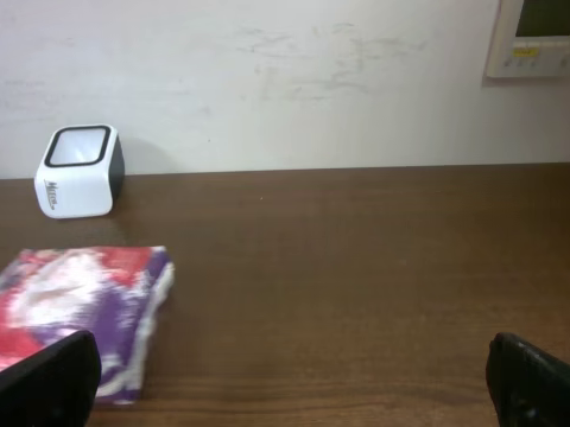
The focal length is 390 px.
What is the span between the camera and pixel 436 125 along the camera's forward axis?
23.91 inches

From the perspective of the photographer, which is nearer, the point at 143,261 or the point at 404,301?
the point at 143,261

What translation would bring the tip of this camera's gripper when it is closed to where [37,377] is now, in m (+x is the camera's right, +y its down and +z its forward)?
(-0.048, -0.003, -0.021)

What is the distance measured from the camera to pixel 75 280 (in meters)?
0.299

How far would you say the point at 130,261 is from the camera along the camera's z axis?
1.054ft

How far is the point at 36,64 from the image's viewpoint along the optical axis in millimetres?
539

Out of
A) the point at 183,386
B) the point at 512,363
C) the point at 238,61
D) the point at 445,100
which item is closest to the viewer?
the point at 512,363

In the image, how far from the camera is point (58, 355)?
0.265ft

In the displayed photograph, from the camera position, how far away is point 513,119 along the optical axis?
1.996ft

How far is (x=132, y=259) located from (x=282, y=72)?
0.359 metres

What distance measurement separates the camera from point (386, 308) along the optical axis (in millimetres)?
348

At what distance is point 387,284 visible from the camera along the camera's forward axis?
378mm

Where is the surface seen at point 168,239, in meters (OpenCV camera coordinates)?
(-0.138, 0.030, 0.458)

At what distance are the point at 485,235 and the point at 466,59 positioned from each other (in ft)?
0.905

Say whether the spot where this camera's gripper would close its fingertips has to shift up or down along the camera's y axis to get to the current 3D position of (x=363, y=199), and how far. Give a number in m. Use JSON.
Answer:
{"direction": "up", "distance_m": 0.054}

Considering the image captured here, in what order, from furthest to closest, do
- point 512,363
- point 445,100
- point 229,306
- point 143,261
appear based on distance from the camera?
1. point 445,100
2. point 229,306
3. point 143,261
4. point 512,363

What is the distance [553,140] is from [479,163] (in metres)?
0.125

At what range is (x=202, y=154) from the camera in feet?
2.023

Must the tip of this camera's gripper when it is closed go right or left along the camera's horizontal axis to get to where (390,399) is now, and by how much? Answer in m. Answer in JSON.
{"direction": "right", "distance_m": 0.073}

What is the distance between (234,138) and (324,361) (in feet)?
1.312

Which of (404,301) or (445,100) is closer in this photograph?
(404,301)

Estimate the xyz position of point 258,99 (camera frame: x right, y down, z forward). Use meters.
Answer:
(-0.040, -0.171, 0.575)

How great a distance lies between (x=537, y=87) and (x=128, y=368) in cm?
66.3

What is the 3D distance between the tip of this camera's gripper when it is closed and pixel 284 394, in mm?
204

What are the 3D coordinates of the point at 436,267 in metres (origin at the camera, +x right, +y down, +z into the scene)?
(0.158, 0.056, 0.400)

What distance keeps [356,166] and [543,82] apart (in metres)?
0.308
